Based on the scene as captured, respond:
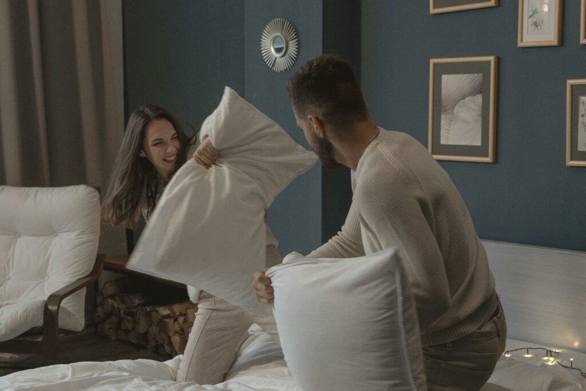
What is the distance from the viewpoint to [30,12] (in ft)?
12.9

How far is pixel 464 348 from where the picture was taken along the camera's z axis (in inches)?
59.9

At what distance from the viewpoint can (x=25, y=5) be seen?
13.1 ft

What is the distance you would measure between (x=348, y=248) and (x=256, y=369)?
624mm

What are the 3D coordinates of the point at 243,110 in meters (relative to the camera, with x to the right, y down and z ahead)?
(-0.17, -0.29, 2.22)

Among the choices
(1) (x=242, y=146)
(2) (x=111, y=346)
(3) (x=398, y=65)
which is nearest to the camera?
(1) (x=242, y=146)

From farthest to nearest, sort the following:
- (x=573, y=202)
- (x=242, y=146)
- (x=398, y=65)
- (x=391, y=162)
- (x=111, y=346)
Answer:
(x=111, y=346)
(x=398, y=65)
(x=573, y=202)
(x=242, y=146)
(x=391, y=162)

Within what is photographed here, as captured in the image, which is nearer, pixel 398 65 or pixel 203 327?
pixel 203 327

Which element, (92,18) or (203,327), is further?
(92,18)

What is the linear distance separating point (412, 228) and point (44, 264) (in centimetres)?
273

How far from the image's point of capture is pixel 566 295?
8.61ft

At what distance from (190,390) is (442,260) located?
3.00 feet

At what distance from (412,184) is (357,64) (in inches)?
89.0

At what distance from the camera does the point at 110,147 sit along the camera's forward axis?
4367mm

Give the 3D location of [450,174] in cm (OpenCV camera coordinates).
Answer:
(75, -10, 314)

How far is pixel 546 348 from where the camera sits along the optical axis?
2.69 m

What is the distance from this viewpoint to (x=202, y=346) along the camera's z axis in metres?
2.38

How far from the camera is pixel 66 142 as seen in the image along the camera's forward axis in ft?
13.8

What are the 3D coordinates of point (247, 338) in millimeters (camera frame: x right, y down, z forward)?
(-184, 577, 2654)

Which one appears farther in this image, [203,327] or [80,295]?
[80,295]

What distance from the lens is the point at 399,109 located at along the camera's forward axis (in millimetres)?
3340

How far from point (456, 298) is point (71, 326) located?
252cm

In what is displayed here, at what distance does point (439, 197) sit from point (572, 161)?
155 cm
